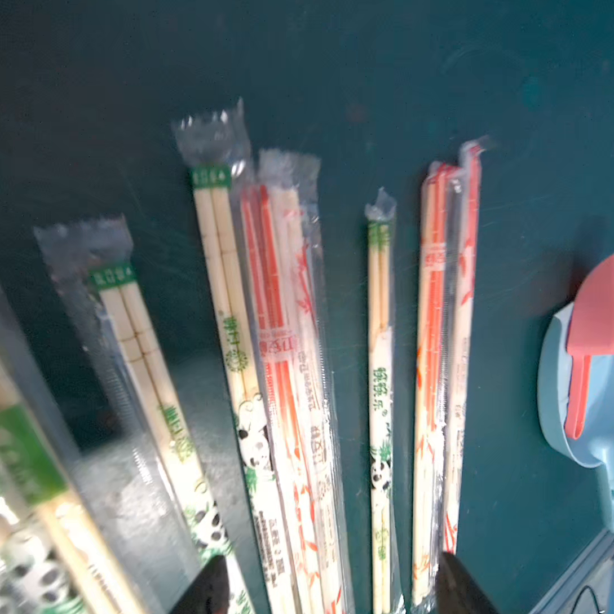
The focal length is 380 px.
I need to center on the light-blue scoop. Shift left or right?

right

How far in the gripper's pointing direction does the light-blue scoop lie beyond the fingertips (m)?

0.180m

